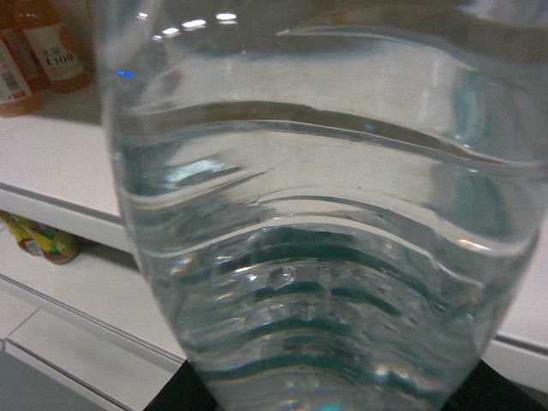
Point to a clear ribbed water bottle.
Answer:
[317, 215]

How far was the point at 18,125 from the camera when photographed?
1.650 ft

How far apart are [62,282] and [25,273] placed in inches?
3.66

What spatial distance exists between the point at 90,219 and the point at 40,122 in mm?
289

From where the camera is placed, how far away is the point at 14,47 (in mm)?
563

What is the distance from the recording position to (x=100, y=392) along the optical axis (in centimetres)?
63.0

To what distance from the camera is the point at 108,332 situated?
0.558m

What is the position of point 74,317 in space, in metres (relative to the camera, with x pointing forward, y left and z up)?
(0.590, 0.360, -0.180)

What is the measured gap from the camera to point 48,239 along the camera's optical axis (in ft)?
2.040

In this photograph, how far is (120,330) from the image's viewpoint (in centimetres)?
54.5

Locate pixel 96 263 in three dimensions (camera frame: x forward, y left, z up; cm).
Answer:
(66.1, 35.9, -9.7)

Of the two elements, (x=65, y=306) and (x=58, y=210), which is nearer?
(x=58, y=210)

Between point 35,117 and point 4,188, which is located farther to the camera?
point 35,117

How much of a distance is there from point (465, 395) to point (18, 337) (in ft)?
3.114

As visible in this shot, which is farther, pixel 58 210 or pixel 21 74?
pixel 21 74

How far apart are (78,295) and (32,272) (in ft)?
0.439

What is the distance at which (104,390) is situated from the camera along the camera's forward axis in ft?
2.071

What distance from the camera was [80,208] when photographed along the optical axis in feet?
1.078
